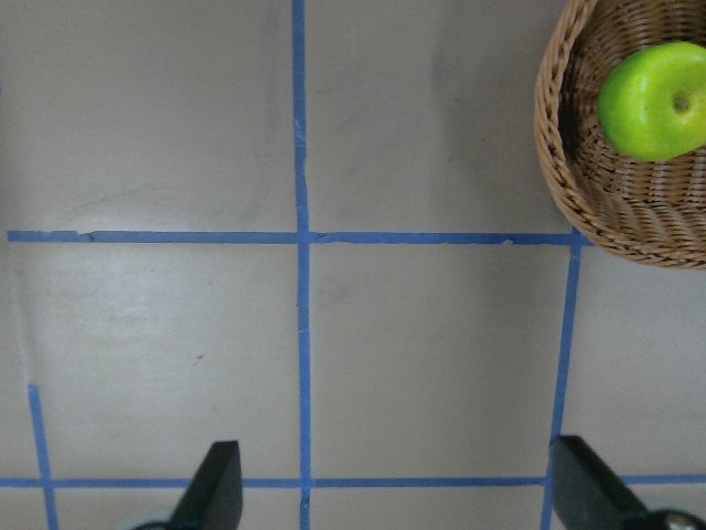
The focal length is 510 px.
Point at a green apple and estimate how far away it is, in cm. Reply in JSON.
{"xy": [653, 94], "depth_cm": 33.9}
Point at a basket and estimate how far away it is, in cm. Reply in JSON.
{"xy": [641, 210], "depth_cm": 41.6}
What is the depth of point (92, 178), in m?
0.419
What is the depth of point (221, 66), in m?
0.402
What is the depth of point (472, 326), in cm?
45.7
